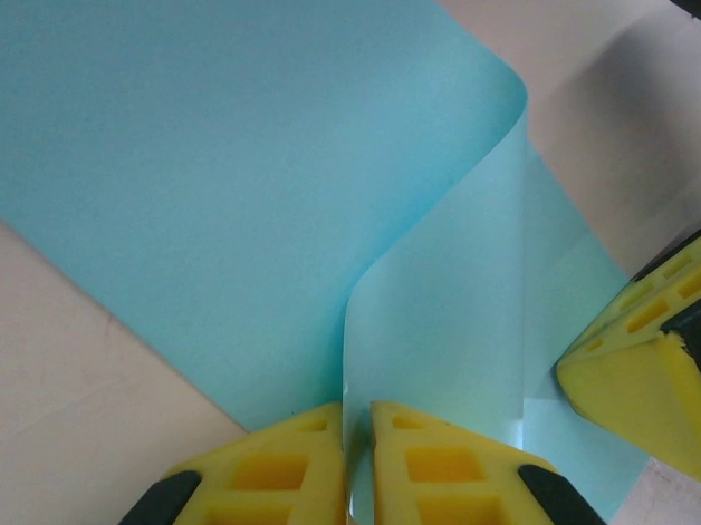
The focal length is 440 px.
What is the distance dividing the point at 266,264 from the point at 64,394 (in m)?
0.043

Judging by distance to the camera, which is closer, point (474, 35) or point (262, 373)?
point (262, 373)

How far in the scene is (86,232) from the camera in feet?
0.258

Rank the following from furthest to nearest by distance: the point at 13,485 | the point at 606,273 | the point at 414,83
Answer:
the point at 606,273, the point at 414,83, the point at 13,485

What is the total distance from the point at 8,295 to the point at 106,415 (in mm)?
27

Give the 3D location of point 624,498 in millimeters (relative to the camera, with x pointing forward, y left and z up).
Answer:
(130, -82, -71)

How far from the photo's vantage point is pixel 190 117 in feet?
0.280

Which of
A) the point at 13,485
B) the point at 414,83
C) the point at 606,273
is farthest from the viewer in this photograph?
the point at 606,273

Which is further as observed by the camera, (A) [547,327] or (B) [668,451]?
(A) [547,327]

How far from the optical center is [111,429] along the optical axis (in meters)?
0.080

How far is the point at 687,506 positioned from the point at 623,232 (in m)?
0.093

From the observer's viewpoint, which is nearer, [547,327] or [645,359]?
[645,359]

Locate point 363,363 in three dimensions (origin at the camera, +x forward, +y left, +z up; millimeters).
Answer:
(94, -3, -22)

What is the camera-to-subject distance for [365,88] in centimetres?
9.9

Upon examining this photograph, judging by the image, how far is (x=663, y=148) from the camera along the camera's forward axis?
13.9 centimetres

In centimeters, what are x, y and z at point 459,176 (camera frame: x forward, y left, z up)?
(10.7, -2.7, 2.1)

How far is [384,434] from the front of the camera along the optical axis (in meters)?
0.074

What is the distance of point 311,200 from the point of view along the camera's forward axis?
9.4 cm

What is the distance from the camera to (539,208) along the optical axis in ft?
0.386

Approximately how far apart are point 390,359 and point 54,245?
0.068m

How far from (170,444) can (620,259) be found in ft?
0.426

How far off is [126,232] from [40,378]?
29 millimetres

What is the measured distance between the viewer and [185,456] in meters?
0.085
